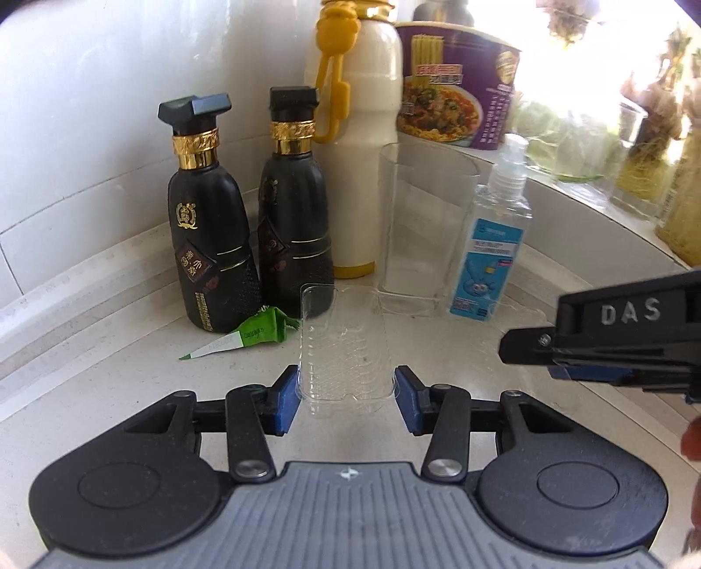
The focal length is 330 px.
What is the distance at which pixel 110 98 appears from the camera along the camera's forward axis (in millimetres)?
129

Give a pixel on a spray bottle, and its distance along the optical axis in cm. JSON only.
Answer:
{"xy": [492, 245], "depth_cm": 19.2}

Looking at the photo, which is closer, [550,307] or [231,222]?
[231,222]

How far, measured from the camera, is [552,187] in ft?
0.61

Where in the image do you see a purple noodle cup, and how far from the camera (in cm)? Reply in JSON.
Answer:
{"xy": [455, 83], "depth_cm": 20.5}

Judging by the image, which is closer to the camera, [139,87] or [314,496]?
[314,496]

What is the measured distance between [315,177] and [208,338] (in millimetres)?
128

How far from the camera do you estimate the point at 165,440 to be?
0.208ft

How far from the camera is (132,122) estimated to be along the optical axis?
15.0 centimetres

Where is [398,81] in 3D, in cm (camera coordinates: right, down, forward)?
(3.3, -14.6, 18.2)

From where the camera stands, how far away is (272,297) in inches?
8.79

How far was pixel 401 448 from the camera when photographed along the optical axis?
0.520 feet

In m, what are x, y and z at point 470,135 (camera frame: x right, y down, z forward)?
(0.101, -0.135, 0.233)

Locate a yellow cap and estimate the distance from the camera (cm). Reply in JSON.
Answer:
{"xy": [338, 29], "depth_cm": 14.0}

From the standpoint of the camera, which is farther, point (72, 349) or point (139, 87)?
point (72, 349)

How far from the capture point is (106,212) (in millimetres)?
167

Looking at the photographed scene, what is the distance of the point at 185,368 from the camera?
0.613 ft

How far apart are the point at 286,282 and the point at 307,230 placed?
1.56 inches

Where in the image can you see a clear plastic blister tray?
(344, 350)

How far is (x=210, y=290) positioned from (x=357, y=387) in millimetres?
108

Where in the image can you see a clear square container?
[420,228]

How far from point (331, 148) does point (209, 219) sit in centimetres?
8.6
